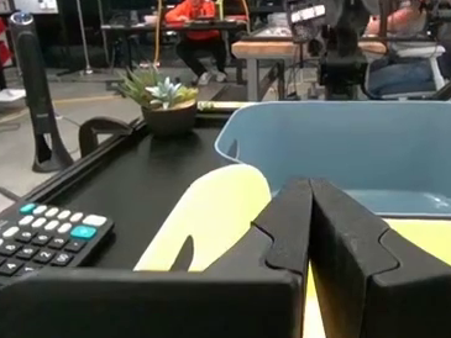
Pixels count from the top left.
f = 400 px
Could you estimate how far the yellow bin at pixel (x=206, y=225) is from the fingertips of the gripper? Give it in m.
Answer:
0.191 metres
